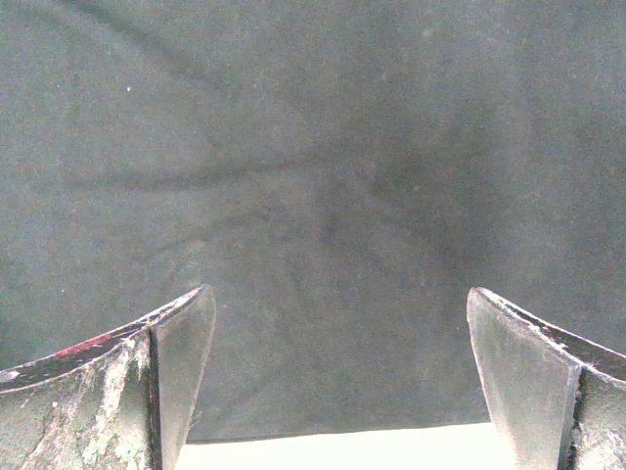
Query: Report the point-to-point distance between the surface at (81, 61) and the surface at (141, 258). Tell me briefly.
Result: About 12.5 cm.
Query: Camera-to-surface at (261, 208) range? Tell me briefly.
Result: Looks like 24.0 cm.
Query: How far is the surface at (141, 258) from where the picture was taken? Tell me briefly.
Result: 27.5 cm, roughly.
Query: Please estimate how far the surface at (274, 119) lies from the surface at (24, 186). Tell me briefly.
Result: 18.9 cm or so.
Query: I'm trying to figure out if the surface at (550, 431) or the surface at (81, 61) is closer to the camera. Which? Tell me briefly.
Result: Going with the surface at (550, 431).
Query: How far back from the lens is the surface at (408, 252)? Answer in a sentence.
Result: The surface at (408, 252) sits about 21.4 cm away.
